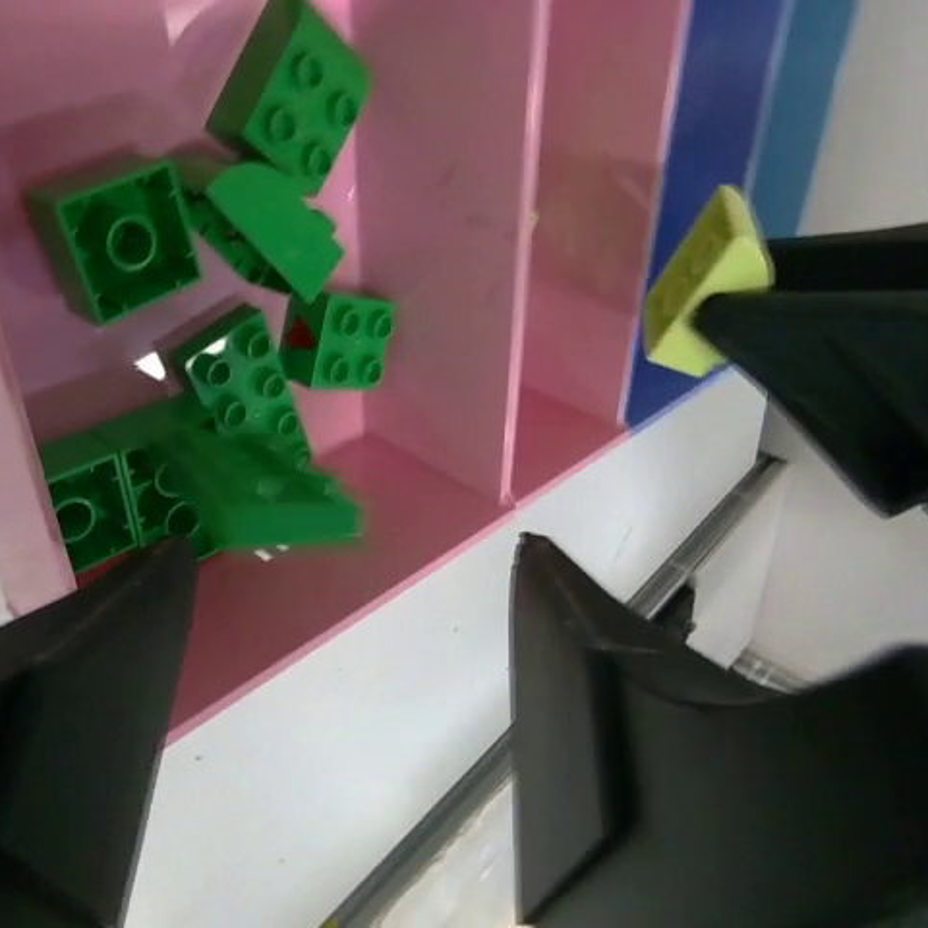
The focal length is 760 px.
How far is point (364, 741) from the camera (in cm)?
39.4
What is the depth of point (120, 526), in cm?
21.5
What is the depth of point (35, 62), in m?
0.176
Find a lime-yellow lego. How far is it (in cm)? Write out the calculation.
Pixel: (722, 256)
Opposite edges: (661, 364), (754, 219)
Size in the image = √((754 - 661)² + (364 - 219)²) = 172 px
True size ≈ 4.9 cm
Distance = focal length · true size / size in the image = 760 · 4.9 / 172 = 21.7 cm
